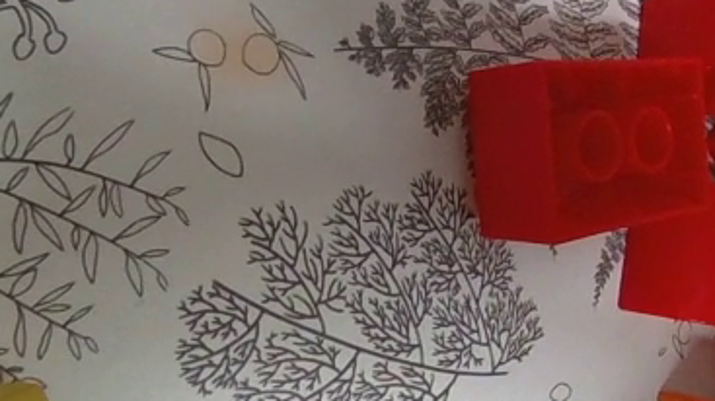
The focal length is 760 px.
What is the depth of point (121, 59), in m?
0.111
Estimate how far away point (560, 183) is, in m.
0.132
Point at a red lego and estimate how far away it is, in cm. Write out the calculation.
Pixel: (589, 145)
Endpoints: (582, 60), (596, 233)
Span in pixels = √((596 − 582)² + (233 − 60)²) = 174 px
Real span ≈ 3.1 cm
Depth = focal length × real span ÷ span in pixels = 760 × 3.1 ÷ 174 = 13.5 cm
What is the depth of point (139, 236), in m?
0.111
